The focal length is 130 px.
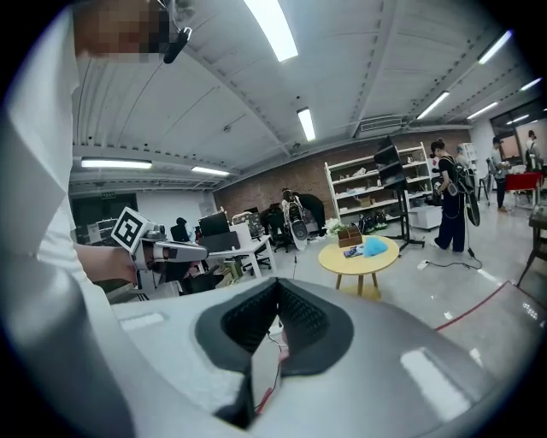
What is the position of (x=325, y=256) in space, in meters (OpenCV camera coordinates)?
(0.381, 0.321, 0.955)

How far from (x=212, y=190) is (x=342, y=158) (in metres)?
5.250

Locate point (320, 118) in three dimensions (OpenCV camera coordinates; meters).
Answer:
(1.007, -2.256, 2.510)

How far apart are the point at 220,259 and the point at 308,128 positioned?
3.040 metres

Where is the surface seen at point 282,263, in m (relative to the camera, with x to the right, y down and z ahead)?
(0.120, 1.018, 2.607)

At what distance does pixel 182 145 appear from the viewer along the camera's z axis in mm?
2119

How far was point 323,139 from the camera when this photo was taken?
12.027 ft

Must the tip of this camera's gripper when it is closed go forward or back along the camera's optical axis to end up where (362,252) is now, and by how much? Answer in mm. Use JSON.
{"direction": "forward", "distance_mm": 684}

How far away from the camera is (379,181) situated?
2.931 metres

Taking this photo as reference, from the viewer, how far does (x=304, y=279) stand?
1.847 meters

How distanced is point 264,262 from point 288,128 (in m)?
3.196

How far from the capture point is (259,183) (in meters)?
4.632

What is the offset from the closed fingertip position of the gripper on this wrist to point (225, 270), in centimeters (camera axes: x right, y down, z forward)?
(-94.7, 97.2, 208.1)

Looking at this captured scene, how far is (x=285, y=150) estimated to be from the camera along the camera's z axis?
361.5cm

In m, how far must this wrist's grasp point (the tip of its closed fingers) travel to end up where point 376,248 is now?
0.913

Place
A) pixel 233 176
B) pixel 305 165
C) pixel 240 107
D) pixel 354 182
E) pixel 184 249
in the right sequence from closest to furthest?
pixel 184 249 < pixel 240 107 < pixel 354 182 < pixel 305 165 < pixel 233 176

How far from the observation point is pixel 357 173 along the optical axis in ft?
10.096

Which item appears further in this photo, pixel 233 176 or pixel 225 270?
pixel 233 176

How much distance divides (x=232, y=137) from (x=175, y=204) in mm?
3147

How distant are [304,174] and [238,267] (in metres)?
3.354

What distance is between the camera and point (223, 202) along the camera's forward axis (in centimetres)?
528.9

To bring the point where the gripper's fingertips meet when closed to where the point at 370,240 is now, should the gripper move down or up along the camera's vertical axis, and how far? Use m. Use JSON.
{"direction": "down", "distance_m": 0.119}

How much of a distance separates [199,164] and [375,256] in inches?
153.32

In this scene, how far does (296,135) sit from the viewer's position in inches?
123.88

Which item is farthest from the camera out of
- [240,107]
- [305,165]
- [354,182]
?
[305,165]

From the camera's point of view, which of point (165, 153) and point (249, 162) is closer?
point (165, 153)
